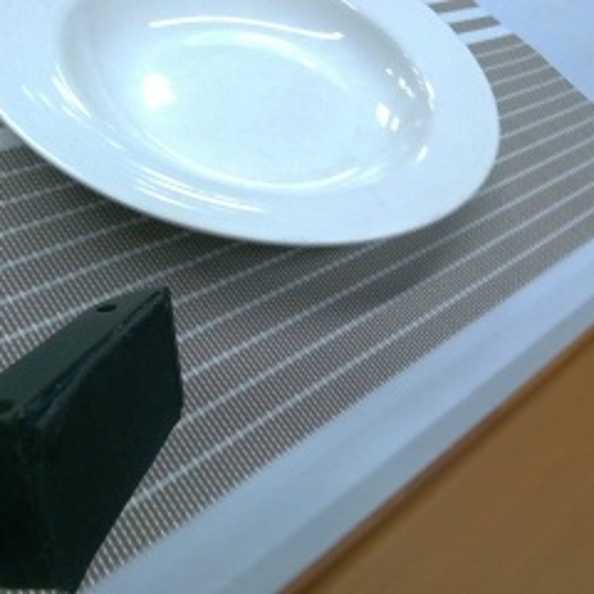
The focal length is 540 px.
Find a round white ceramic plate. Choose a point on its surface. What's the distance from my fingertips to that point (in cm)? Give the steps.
Where the fingertips would meet: at (429, 306), depth ≈ 11.2 cm
Round white ceramic plate: at (278, 120), depth ≈ 24.5 cm
Ahead = object depth − fingertip depth = 24.5 − 11.2 = 13.3 cm
Right of the fingertips ≈ -5.7 cm
Down from the fingertips ≈ -8.3 cm
Distance = √(ahead² + right² + down²) = √(13.3² + (-5.7)² + (-8.3)²) = 16.7 cm
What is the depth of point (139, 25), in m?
0.24
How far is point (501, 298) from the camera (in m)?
0.24
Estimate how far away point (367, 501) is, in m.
0.17
